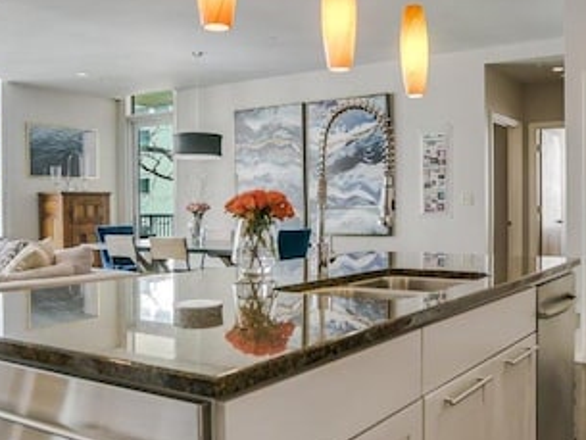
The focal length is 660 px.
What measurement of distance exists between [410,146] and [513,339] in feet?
16.7

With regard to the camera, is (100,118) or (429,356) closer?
(429,356)

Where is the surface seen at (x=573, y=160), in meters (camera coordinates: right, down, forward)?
(2.03, -0.43, 4.59)

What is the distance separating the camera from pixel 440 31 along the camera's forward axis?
5.77 meters

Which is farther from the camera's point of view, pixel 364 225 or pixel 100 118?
pixel 100 118

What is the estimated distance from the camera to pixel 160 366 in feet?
3.37

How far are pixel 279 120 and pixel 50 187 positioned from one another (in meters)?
3.20

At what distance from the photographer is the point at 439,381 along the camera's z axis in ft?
5.23

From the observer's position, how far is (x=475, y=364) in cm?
178

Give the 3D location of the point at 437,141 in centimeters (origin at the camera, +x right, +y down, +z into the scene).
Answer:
(152, -83, 680)

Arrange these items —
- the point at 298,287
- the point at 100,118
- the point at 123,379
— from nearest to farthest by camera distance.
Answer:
the point at 123,379, the point at 298,287, the point at 100,118

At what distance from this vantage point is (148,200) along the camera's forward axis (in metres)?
9.60

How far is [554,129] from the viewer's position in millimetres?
7894

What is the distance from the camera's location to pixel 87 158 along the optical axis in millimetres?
9256

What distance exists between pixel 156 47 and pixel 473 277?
5113 millimetres

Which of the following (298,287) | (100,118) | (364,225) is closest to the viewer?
(298,287)

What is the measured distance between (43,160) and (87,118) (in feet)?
3.01

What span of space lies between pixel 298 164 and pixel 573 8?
385cm

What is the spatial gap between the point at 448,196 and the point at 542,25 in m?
1.96

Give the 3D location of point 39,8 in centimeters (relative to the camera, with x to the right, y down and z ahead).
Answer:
(-194, -163, 524)

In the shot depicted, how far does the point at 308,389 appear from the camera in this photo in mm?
1157

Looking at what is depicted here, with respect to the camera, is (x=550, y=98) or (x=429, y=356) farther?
(x=550, y=98)

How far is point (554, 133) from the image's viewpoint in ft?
26.9
